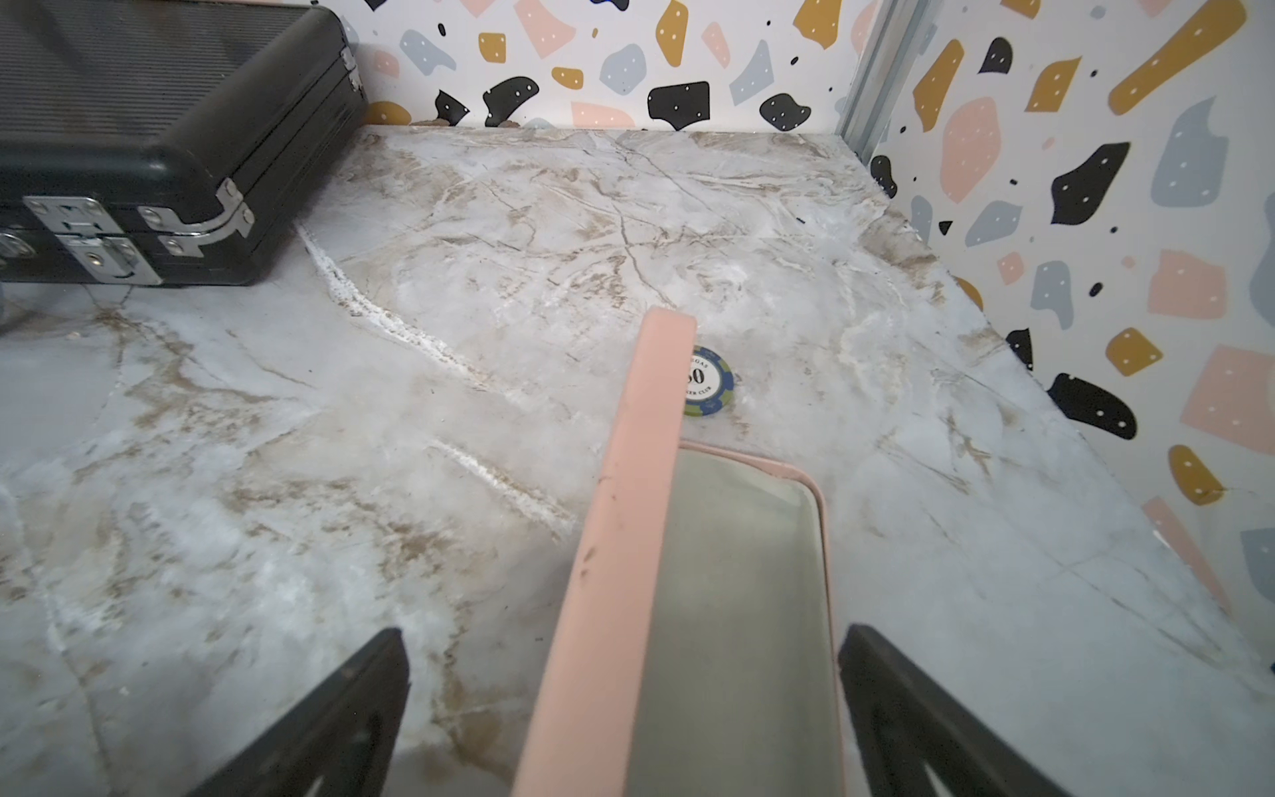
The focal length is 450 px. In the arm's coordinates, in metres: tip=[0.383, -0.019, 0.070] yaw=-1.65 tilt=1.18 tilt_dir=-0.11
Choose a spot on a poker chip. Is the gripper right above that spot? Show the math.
Poker chip: at (710, 383)
Where the gripper would land: (631, 653)
Gap right in the image ≈ 0.042 m
Gap up in the image ≈ 0.121 m
Image right, in the arm's axes = (cos(yaw), sin(yaw)) = (cos(-1.65), sin(-1.65)) = (-0.079, -0.997)
Image up, in the arm's axes = (-sin(yaw), cos(yaw)) = (0.997, -0.079)
Move = gap right × image right + gap up × image up = 0.042 × (-0.079, -0.997) + 0.121 × (0.997, -0.079) = (0.117, -0.051) m
Goal = tip + move = (0.383, -0.019) + (0.117, -0.051) = (0.500, -0.070) m
Length of the move = √(0.117² + (-0.051)²) = 0.128 m
Lined up (within 0.02 m)? 0.128 ≥ 0.02, so no
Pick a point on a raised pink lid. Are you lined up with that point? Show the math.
Raised pink lid: at (631, 497)
Where the gripper would land: (631, 653)
Gap right in the image ≈ -0.002 m
Gap up in the image ≈ 0.019 m
Image right, in the arm's axes = (cos(yaw), sin(yaw)) = (cos(-1.65), sin(-1.65)) = (-0.079, -0.997)
Image up, in the arm's axes = (-sin(yaw), cos(yaw)) = (0.997, -0.079)
Move = gap right × image right + gap up × image up = -0.002 × (-0.079, -0.997) + 0.019 × (0.997, -0.079) = (0.019, 0.000) m
Goal = tip + move = (0.383, -0.019) + (0.019, 0.000) = (0.402, -0.019) m
Length of the move = √(0.019² + 0.000²) = 0.019 m
Lined up (within 0.02 m)? 0.019 < 0.02, so yes
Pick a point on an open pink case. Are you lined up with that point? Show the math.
Open pink case: at (745, 593)
Where the gripper would land: (631, 653)
Gap right in the image ≈ 0.045 m
Gap up in the image ≈ 0.031 m
Image right, in the arm's axes = (cos(yaw), sin(yaw)) = (cos(-1.65), sin(-1.65)) = (-0.079, -0.997)
Image up, in the arm's axes = (-sin(yaw), cos(yaw)) = (0.997, -0.079)
Move = gap right × image right + gap up × image up = 0.045 × (-0.079, -0.997) + 0.031 × (0.997, -0.079) = (0.027, -0.047) m
Goal = tip + move = (0.383, -0.019) + (0.027, -0.047) = (0.410, -0.066) m
Length of the move = √(0.027² + (-0.047)²) = 0.054 m
Lined up (within 0.02 m)? 0.054 ≥ 0.02, so no
